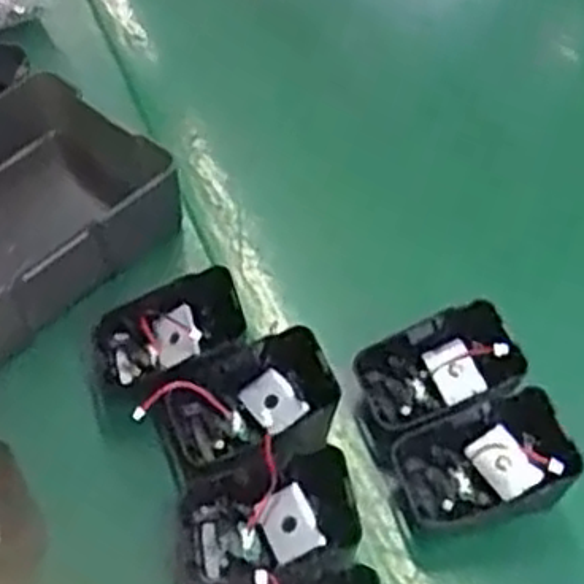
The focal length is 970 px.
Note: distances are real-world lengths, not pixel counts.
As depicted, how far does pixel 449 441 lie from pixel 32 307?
20.2 cm

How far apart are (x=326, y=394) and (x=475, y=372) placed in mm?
75

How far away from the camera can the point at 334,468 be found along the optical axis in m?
0.389

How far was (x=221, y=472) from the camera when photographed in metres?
0.404

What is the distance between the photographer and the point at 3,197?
532mm

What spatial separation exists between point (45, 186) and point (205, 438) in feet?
0.628

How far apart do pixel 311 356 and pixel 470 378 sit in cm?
7.5

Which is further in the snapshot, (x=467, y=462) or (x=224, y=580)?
(x=467, y=462)

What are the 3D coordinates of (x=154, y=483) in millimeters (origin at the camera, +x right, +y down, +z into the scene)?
(-60, 83, 429)

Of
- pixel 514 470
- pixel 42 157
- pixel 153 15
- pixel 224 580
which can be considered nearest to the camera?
pixel 224 580

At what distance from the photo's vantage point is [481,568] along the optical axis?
0.417m

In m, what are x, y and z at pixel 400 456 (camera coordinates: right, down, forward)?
(0.046, 0.069, 0.427)

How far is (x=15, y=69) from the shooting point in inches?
22.35

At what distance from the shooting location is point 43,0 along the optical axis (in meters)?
0.596

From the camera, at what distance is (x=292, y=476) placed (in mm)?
397

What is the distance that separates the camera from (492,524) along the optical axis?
41.3 centimetres

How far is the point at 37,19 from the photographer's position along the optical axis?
607 mm

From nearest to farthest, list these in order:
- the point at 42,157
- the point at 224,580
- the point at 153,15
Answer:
the point at 224,580 → the point at 42,157 → the point at 153,15

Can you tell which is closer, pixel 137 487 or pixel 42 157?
pixel 137 487

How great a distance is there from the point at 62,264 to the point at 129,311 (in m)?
0.040

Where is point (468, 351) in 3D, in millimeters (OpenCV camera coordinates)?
(76, 25, 434)

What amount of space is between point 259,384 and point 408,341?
7.5cm
